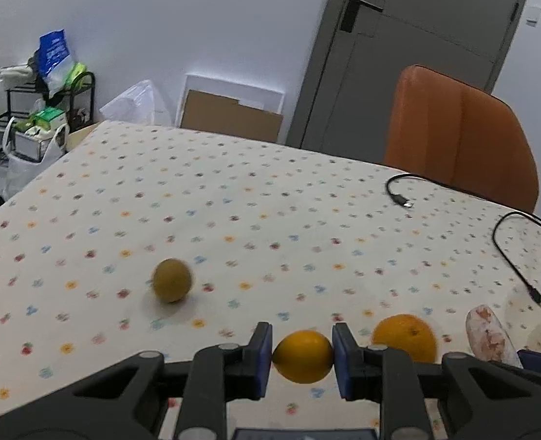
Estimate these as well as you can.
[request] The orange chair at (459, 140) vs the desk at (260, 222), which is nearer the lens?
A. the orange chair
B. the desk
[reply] B
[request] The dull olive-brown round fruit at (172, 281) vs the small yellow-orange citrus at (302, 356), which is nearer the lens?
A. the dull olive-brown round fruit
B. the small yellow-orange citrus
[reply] B
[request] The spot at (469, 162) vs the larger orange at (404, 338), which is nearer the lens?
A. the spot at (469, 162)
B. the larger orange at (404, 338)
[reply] B
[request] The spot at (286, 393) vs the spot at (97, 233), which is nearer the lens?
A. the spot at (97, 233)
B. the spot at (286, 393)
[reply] B
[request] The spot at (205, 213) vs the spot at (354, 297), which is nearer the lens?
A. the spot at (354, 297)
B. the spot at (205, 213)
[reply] A
